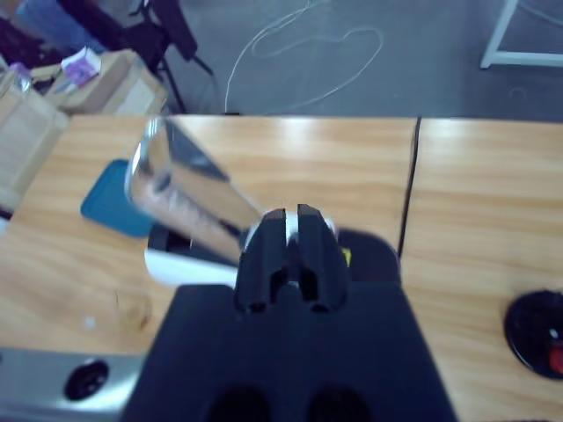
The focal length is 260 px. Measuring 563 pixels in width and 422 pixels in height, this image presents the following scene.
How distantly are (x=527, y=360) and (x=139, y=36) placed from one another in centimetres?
200.4

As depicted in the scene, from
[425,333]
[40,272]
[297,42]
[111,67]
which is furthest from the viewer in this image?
[297,42]

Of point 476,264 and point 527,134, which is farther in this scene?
point 527,134

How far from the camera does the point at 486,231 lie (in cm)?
40.5

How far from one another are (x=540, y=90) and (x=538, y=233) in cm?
150.7

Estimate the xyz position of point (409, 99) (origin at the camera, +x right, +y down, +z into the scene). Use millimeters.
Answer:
(690, -707, 1490)

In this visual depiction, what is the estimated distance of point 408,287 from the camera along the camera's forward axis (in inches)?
15.82

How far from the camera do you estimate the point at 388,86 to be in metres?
1.564

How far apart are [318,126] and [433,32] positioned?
1725 millimetres

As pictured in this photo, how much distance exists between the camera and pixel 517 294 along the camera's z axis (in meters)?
0.362

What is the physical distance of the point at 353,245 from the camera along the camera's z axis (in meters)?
0.276

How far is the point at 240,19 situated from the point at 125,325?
2.660m

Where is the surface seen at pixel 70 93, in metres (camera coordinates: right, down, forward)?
(-1.032, -0.614, 1.209)

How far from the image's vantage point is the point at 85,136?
30.60 inches

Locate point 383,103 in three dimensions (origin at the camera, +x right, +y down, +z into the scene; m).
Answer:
(0.556, -0.702, 1.525)

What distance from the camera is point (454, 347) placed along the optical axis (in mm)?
357

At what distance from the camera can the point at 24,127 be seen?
3.107 feet

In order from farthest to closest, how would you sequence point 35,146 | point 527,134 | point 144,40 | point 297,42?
point 297,42 → point 144,40 → point 35,146 → point 527,134

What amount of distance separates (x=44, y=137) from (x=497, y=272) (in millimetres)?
1486

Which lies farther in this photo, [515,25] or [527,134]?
[515,25]

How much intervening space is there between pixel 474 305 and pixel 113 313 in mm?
630

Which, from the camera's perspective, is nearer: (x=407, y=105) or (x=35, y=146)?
(x=35, y=146)

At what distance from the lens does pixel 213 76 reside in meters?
2.032
